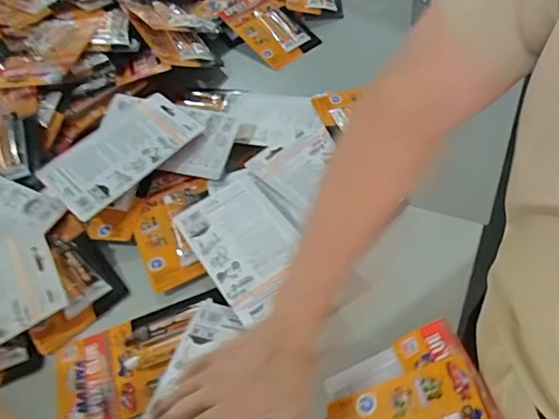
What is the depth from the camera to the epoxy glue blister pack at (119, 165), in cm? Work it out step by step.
Edges: (59, 200), (178, 106)
Real size parallel to the image plane ≈ 20.6 cm
Size in pixels = √((178 - 59)² + (200 - 106)²) = 152 px
Focal length ≈ 490 px
Depth = focal length · real size / size in pixels = 490 · 20.6 / 152 = 66.4 cm
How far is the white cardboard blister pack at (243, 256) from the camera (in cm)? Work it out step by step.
Edges: (186, 208), (265, 315)
Real size parallel to the image plane ≈ 15.9 cm
Size in pixels = √((265 - 186)² + (315 - 208)²) = 133 px
Depth = focal length · real size / size in pixels = 490 · 15.9 / 133 = 58.6 cm
